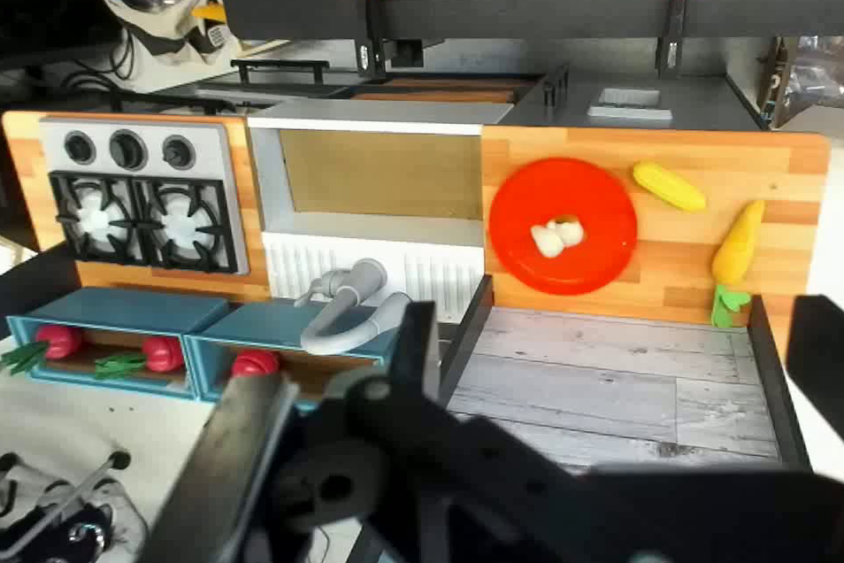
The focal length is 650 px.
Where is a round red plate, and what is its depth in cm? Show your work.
Location: (594, 196)
Edges: (487, 227), (637, 227)
Size in pixels = 637 − 487 = 150 px
Physical size ≈ 18.2 cm
Depth = focal length × physical size / size in pixels = 650 × 18.2 / 150 = 78.9 cm
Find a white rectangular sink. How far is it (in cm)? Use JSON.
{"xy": [383, 114], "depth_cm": 86.7}
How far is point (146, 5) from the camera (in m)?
1.266
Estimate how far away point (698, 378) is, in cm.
70.7
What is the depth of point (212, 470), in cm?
9.3
